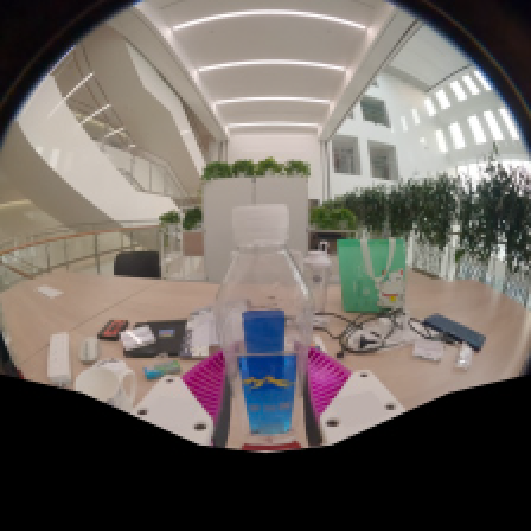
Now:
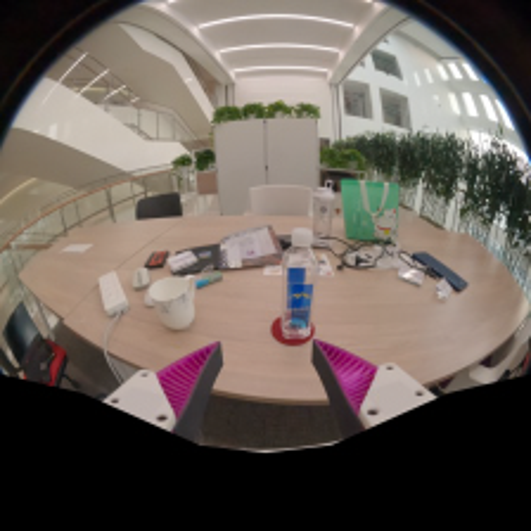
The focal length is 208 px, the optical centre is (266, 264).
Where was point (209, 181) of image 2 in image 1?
[196, 241]
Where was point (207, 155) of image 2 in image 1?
[195, 213]
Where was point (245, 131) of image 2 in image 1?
[234, 190]
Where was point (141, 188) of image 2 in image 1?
[128, 241]
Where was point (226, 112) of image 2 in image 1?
[216, 168]
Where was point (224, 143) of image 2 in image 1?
[212, 201]
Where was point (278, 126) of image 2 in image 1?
[268, 185]
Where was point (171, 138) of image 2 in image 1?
[163, 193]
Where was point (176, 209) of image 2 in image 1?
[154, 271]
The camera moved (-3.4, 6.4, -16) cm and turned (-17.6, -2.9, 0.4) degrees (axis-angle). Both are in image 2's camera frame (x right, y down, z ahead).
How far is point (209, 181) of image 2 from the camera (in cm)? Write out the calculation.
In image 1: (196, 241)
Lens distortion: too large to triangulate
Depth by eye ≈ 309.5 cm
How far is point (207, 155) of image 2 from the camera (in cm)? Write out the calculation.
In image 1: (195, 213)
Lens distortion: too large to triangulate
Depth by eye ≈ 293.6 cm
